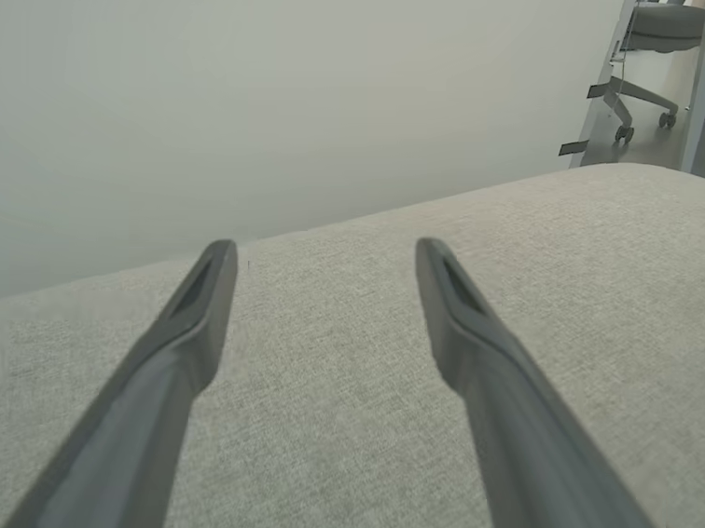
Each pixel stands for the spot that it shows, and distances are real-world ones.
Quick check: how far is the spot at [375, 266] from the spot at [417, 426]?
roughly 118 millimetres
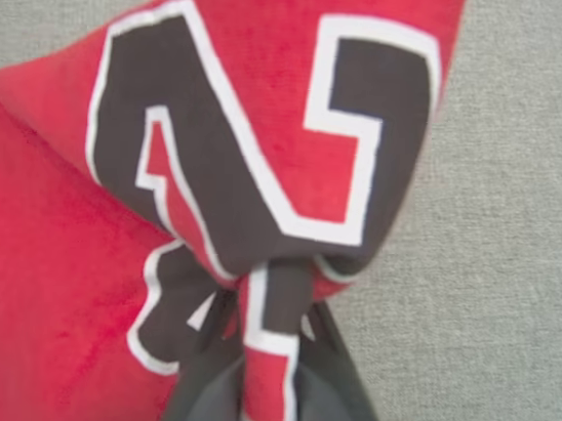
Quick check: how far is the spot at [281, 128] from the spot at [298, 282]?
roughly 21 millimetres
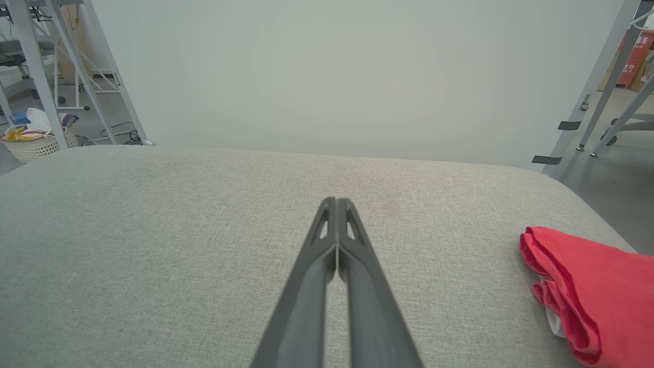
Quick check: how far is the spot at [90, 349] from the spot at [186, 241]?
roughly 125 millimetres
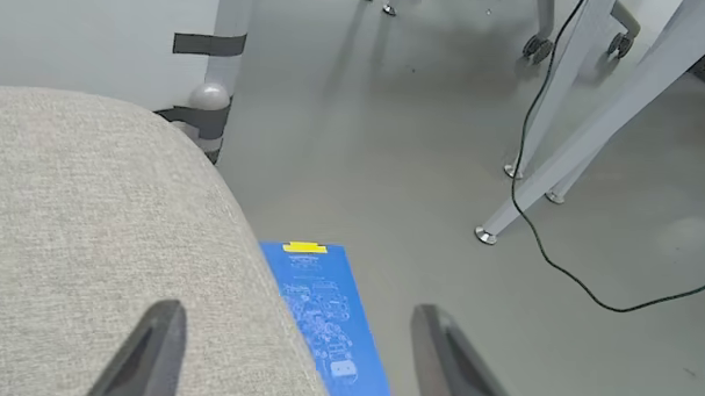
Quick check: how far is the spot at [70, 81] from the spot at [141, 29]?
roughly 83 millimetres
